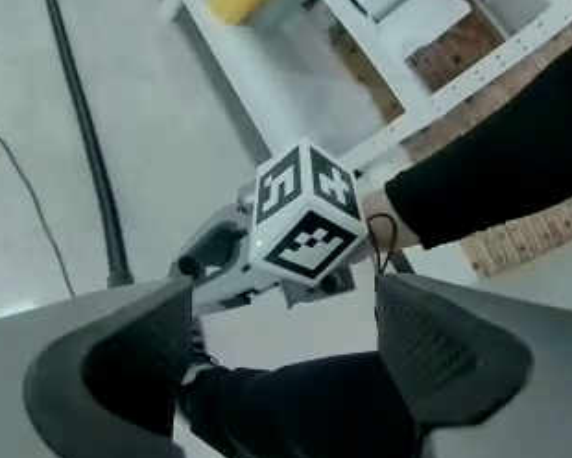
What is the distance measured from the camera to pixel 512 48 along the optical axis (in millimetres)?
443

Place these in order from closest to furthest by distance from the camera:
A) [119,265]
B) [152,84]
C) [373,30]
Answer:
1. [119,265]
2. [373,30]
3. [152,84]

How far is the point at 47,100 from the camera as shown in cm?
55.3

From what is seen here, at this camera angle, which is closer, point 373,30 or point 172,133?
point 373,30

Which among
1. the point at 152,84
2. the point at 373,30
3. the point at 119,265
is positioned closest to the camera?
the point at 119,265

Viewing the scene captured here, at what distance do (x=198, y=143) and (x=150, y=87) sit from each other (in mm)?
255

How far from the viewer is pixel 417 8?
1.882ft

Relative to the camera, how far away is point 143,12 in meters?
0.855

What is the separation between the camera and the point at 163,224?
0.706 meters

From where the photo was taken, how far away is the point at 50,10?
559 millimetres

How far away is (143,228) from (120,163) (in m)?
0.188

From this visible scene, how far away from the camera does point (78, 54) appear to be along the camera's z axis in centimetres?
63.5

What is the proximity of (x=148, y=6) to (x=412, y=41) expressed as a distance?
3.621ft

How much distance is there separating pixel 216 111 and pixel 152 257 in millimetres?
602

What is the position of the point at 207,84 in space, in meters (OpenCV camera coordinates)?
(-0.323, -0.566, 0.991)

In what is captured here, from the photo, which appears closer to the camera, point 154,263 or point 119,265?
point 119,265

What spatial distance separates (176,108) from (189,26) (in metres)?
0.539

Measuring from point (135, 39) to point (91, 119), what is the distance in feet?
1.422

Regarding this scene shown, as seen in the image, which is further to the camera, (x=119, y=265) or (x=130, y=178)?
(x=130, y=178)

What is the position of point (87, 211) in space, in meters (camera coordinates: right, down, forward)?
(-0.461, -0.017, 0.586)

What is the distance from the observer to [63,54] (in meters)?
0.581

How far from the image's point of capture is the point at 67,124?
586 mm

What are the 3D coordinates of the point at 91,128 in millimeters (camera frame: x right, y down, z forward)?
(-526, -238, 626)
